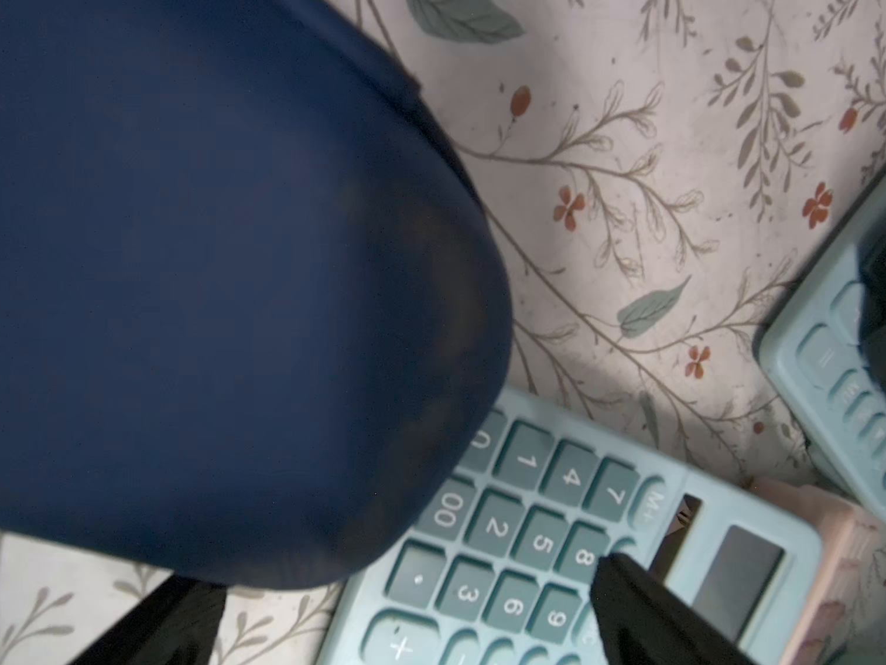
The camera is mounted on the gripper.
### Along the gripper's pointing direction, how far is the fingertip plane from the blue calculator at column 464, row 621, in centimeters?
~1.3 centimeters

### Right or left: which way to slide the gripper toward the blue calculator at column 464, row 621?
right

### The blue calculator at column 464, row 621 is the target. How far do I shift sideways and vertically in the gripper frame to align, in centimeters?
right 1.9 centimeters; down 3.9 centimeters

